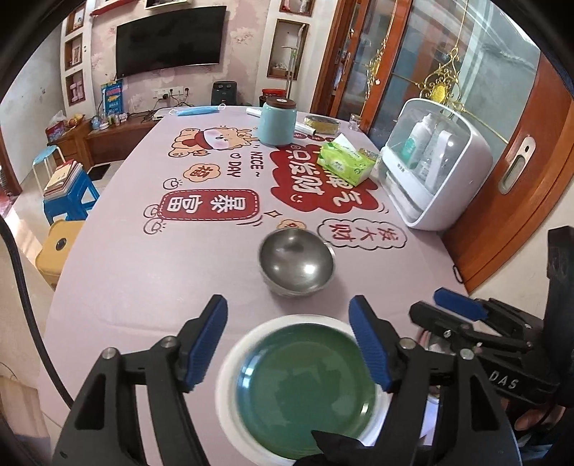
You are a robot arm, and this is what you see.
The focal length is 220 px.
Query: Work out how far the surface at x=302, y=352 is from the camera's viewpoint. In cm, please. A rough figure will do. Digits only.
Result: 24
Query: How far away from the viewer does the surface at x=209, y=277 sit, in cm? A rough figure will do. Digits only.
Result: 32
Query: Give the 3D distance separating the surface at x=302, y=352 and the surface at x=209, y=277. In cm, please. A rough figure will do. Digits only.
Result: 17
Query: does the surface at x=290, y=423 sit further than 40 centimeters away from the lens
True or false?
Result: False
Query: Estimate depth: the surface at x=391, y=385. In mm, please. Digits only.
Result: 63
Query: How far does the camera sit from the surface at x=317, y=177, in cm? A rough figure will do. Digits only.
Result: 53
